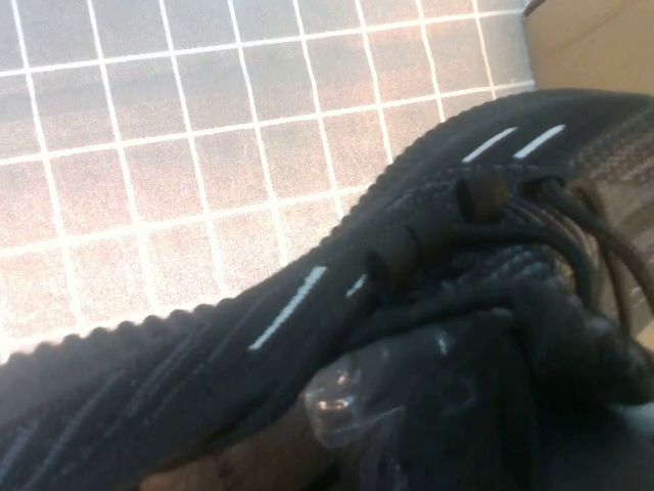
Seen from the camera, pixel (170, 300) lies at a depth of 347 mm.
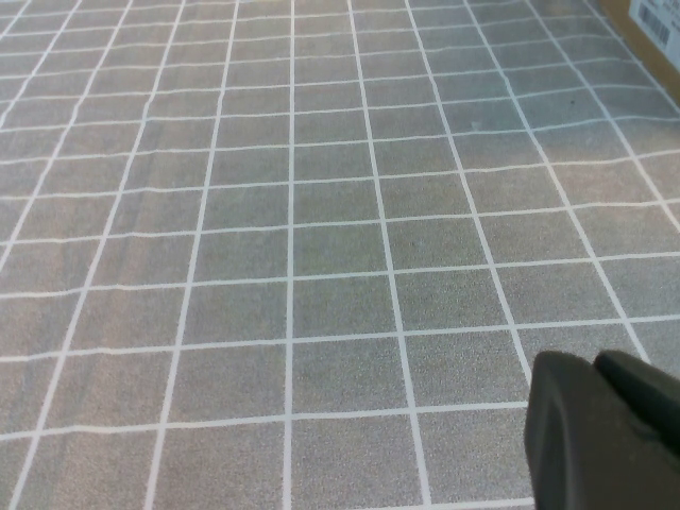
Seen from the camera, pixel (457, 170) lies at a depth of 369 mm.
